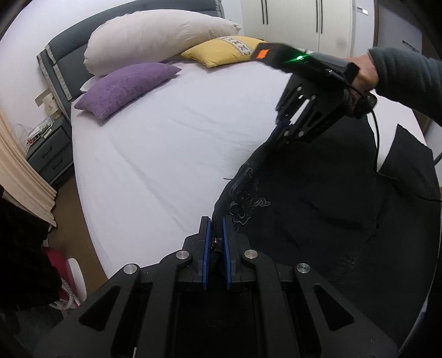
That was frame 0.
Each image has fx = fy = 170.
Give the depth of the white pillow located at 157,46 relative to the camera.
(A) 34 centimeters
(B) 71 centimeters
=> B
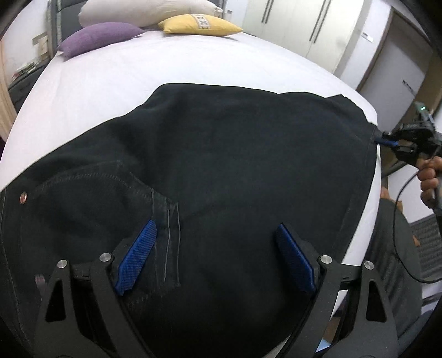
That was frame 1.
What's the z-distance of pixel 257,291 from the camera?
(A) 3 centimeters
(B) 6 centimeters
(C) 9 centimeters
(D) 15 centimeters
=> C
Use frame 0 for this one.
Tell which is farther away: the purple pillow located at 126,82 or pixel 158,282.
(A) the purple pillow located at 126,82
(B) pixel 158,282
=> A
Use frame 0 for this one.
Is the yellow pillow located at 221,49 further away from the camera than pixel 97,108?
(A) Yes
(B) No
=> A
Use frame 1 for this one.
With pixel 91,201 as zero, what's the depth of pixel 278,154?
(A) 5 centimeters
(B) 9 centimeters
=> A
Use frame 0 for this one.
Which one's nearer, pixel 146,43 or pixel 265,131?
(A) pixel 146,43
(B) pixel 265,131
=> B
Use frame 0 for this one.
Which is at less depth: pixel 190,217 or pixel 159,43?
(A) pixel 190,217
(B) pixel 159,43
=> A
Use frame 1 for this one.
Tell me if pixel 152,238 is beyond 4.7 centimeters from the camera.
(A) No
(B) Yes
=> B
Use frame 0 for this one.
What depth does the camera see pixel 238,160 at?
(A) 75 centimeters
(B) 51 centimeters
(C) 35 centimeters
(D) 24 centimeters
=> C
